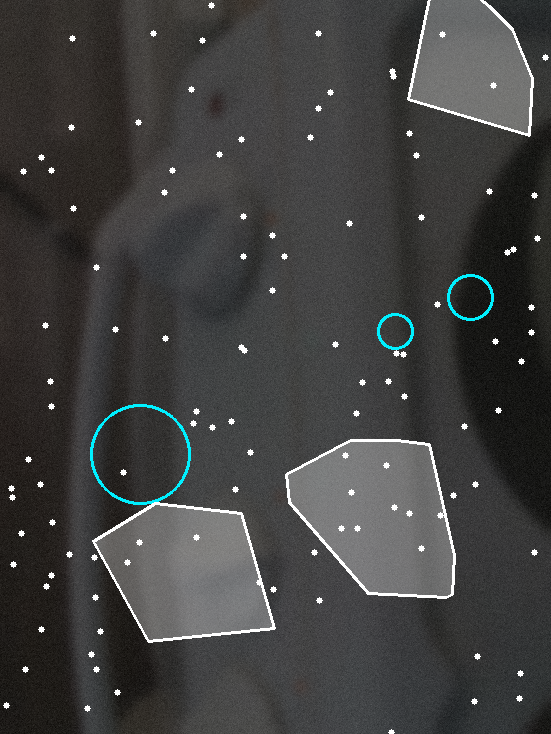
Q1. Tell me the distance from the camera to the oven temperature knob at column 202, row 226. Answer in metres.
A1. 0.295

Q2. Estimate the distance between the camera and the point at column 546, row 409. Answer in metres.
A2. 0.265

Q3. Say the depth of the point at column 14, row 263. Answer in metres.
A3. 1.154

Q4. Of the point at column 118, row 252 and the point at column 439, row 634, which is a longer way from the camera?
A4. point at column 118, row 252

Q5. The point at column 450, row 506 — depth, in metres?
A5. 0.271

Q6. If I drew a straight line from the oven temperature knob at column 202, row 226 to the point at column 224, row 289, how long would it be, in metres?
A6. 0.026

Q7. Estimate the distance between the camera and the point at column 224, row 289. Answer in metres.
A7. 0.303

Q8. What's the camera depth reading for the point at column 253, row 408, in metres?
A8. 0.304

